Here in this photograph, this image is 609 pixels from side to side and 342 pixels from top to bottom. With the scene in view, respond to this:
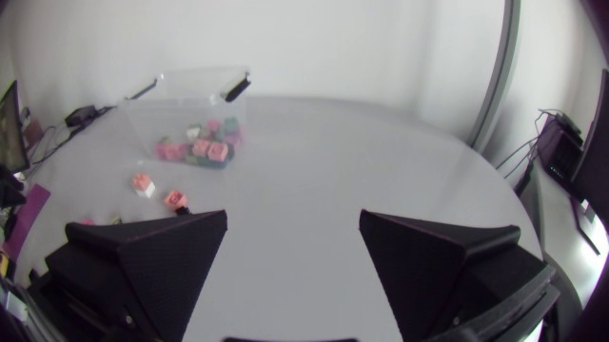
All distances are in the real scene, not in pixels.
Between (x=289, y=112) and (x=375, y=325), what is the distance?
583 mm

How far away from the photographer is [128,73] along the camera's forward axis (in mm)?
681

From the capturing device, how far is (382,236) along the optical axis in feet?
0.26

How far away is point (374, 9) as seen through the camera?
52.1cm

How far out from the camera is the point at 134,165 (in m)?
0.45

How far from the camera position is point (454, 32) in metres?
0.51

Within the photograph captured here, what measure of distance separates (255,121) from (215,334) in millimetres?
533

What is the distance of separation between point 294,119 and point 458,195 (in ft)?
1.56

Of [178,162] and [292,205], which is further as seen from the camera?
[178,162]

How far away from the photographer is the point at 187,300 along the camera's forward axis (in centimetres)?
6.1

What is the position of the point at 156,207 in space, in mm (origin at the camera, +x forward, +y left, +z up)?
(357, 275, -94)

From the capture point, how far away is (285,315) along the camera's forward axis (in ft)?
0.75

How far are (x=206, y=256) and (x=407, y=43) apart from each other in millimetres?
774

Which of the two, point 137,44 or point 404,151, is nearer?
point 404,151

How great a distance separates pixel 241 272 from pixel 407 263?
0.28 metres

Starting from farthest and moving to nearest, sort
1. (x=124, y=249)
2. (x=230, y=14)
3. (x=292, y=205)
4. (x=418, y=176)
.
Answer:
(x=230, y=14)
(x=418, y=176)
(x=292, y=205)
(x=124, y=249)

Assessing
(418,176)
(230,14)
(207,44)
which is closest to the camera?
(418,176)

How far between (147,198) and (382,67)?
2.523 feet

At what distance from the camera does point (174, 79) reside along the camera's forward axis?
0.48 meters

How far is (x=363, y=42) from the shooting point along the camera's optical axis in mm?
598

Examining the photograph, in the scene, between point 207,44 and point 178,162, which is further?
point 207,44

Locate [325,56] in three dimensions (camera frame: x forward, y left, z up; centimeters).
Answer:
(64.3, -9.8, 33.7)

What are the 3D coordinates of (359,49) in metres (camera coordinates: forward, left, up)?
(0.617, -0.205, 0.358)
